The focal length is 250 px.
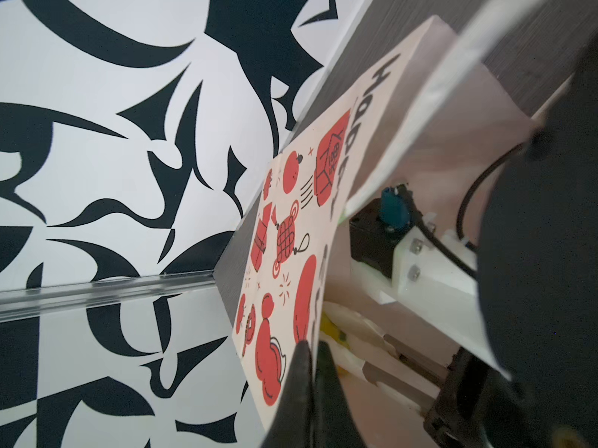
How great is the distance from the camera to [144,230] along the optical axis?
1.590 ft

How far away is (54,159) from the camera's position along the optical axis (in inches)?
13.26

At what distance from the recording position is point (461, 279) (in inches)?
4.61

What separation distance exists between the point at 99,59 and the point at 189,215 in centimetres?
27.4

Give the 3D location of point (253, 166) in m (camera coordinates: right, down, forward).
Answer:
(-0.087, -0.109, 0.498)

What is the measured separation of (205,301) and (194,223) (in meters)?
0.217

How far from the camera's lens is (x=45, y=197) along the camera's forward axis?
362 millimetres

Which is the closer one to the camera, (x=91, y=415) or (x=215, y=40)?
(x=215, y=40)

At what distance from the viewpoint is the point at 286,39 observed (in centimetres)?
36.2

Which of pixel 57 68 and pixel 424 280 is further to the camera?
pixel 57 68

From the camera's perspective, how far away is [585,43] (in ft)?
0.636

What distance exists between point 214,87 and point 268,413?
0.384 metres

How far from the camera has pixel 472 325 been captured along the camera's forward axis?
108mm

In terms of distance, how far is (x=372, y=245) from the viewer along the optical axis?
139 millimetres

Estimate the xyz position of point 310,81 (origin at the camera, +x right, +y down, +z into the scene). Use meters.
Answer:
(0.020, -0.232, 0.424)

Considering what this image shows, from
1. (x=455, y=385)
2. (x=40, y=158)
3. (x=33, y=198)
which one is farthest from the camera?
(x=33, y=198)

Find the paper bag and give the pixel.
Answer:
(292, 233)

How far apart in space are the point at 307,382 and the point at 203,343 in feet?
1.914
